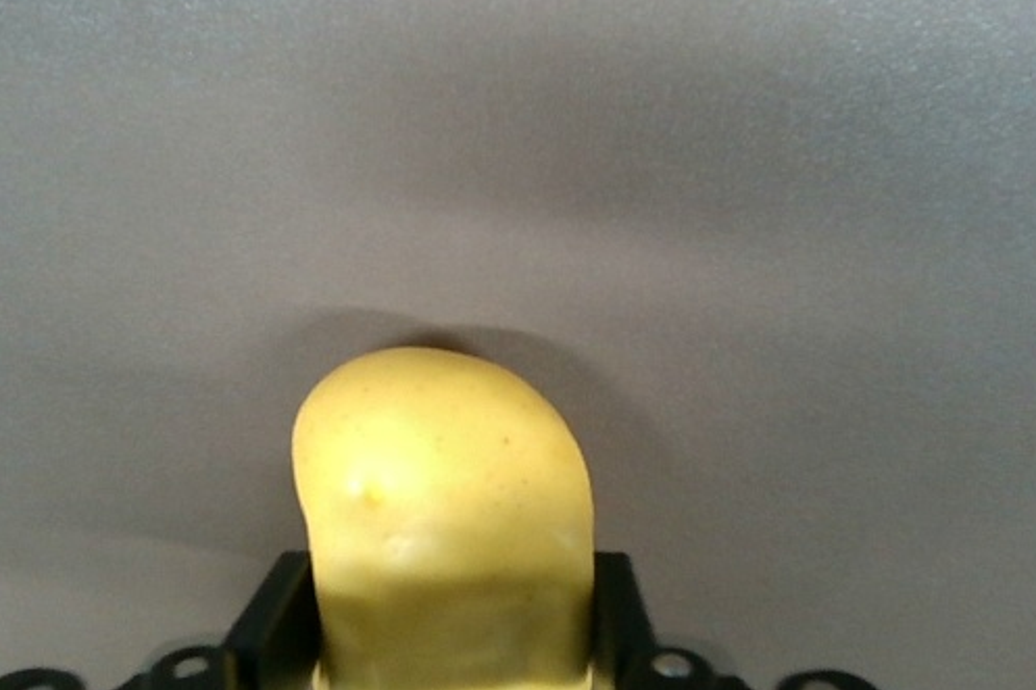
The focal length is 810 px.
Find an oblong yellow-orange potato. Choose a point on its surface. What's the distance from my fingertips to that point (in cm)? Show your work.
Where the fingertips would meet: at (453, 629), depth ≈ 16.4 cm
Oblong yellow-orange potato: at (445, 588), depth ≈ 13.4 cm
Ahead = object depth − fingertip depth = 13.4 − 16.4 = -3.0 cm
Right of the fingertips ≈ 0.0 cm
Down from the fingertips ≈ -1.8 cm
Total distance = √(ahead² + right² + down²) = √((-3.0)² + 0.0² + (-1.8)²) = 3.5 cm
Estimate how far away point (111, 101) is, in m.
0.15
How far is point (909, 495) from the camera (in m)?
0.17
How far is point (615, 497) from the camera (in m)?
0.18
